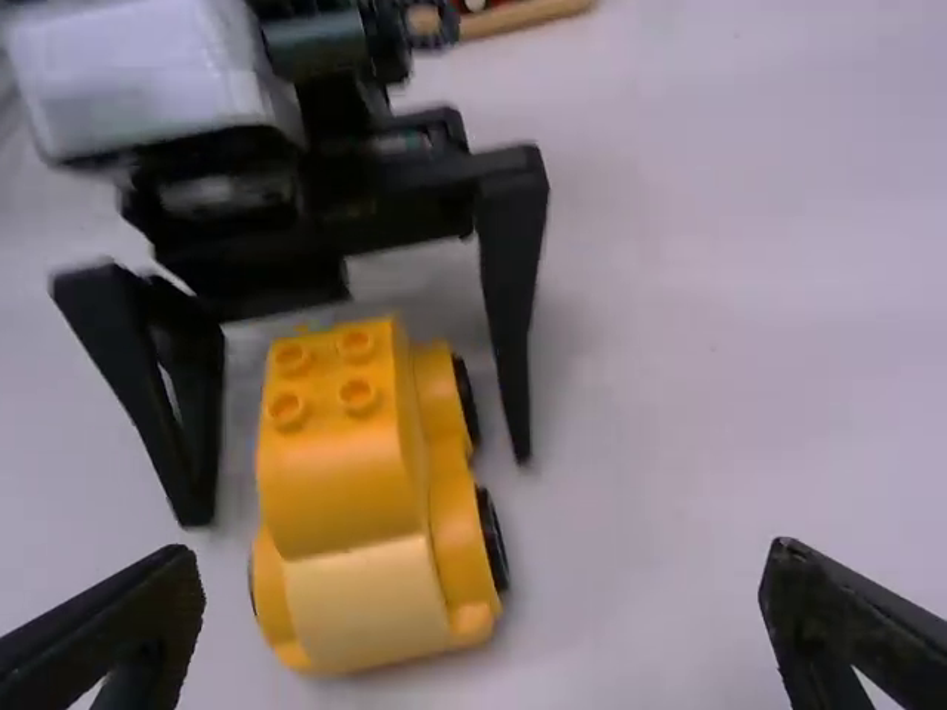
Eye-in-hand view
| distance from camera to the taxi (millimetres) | 124 |
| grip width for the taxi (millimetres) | 51 |
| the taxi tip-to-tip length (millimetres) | 81 |
